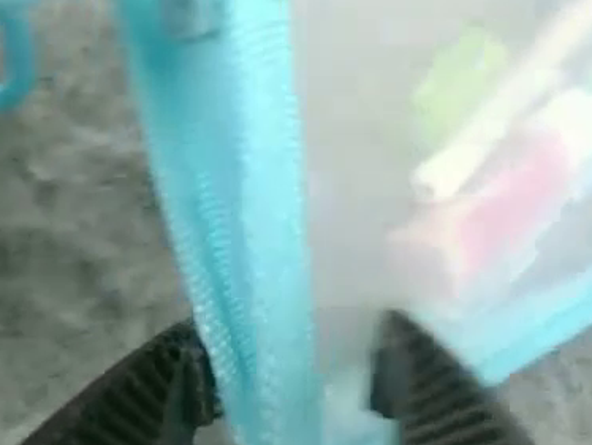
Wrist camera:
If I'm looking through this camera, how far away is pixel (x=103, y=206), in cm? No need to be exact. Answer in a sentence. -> The camera sees pixel (x=103, y=206) at a depth of 16 centimetres.
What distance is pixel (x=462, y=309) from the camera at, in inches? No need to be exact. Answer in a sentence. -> Along the camera's viewing axis, pixel (x=462, y=309) is 7 inches out.
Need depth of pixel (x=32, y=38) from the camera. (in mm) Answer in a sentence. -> Pixel (x=32, y=38) lies at roughly 165 millimetres from the camera.
